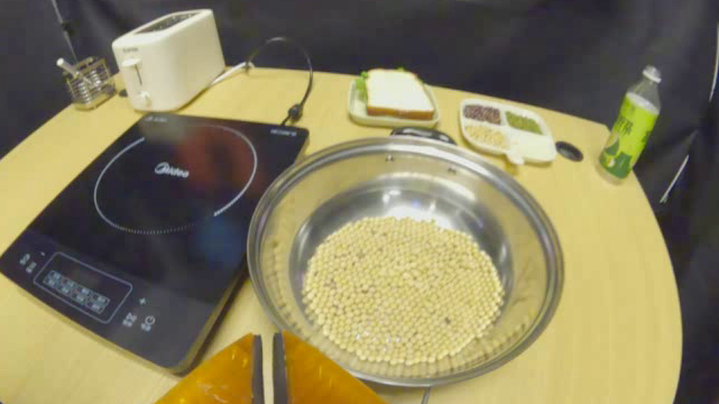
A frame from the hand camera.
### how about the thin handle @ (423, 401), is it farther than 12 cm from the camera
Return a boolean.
true

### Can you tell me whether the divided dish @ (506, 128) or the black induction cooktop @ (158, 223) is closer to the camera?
the black induction cooktop

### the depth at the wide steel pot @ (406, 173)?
39.6 cm

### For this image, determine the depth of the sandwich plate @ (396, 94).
55.9 cm

